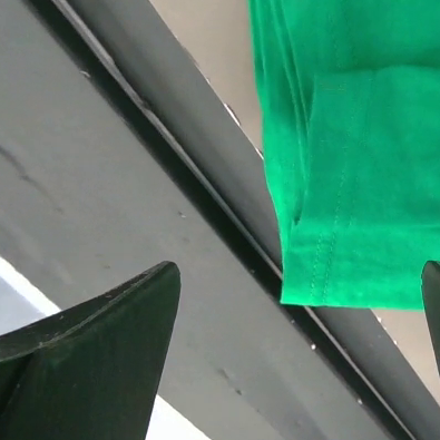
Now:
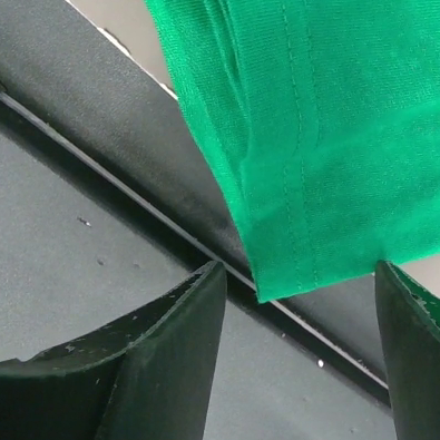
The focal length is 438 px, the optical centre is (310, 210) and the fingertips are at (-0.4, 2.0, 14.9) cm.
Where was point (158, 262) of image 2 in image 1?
[223, 250]
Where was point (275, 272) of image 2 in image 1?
[295, 289]
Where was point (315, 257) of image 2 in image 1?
[326, 288]
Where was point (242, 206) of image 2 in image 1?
[287, 240]
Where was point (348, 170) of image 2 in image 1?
[366, 242]
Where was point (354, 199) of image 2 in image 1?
[366, 260]
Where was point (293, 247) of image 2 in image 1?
[312, 278]
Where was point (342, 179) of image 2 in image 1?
[361, 246]
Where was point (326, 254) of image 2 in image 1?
[335, 288]
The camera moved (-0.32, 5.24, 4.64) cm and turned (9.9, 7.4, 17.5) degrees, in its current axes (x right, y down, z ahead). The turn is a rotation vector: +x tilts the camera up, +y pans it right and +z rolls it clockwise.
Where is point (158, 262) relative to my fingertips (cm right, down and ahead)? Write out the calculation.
In image 1: (223, 250)
Lens distortion: small
Without the rotation = (223, 250) rotated by (-9.9, -7.4, -17.5) degrees = (188, 365)
Disparity in y = 365 - 262 = 103 px
Pixels from centre = 365 - 210 = 155 px
Depth = (focal length * move down - pixels from centre * move ahead) / disparity = (438 * 5.24 - 155 * 4.64) / 103 = (2295.12 - 719.2) / 103 = 1575.92 / 103 = 15.3 cm
Right of the camera = (x - centre x) * depth / focal length = (158 - 310) * 15.3 / 438 = -5.3 cm
Down from the camera = (y - centre y) * depth / focal length = (262 - 210) * 15.3 / 438 = 1.8 cm
From the fingertips = (right, down, depth) - fingertips = (-5.3, 1.8, 15.3) - (-0.4, 2.0, 14.9) = (-4.9, -0.2, 0.4) cm
Between the fingers? maybe
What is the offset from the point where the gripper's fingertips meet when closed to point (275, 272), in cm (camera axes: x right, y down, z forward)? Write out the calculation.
In image 1: (295, 289)
Lens distortion: small
Without the rotation = (295, 289) rotated by (-9.9, -7.4, -17.5) degrees = (274, 380)
Disparity in y = 380 - 272 = 108 px
Pixels from centre = 380 - 210 = 170 px
Depth = (focal length * move down - pixels from centre * move ahead) / disparity = (438 * 5.24 - 170 * 4.64) / 108 = (2295.12 - 788.8) / 108 = 1506.32 / 108 = 13.9 cm
Right of the camera = (x - centre x) * depth / focal length = (275 - 310) * 13.9 / 438 = -1.1 cm
Down from the camera = (y - centre y) * depth / focal length = (272 - 210) * 13.9 / 438 = 2.0 cm
From the fingertips = (right, down, depth) - fingertips = (-1.1, 2.0, 13.9) - (-0.4, 2.0, 14.9) = (-0.7, 0.0, -1.0) cm
Between the fingers? yes
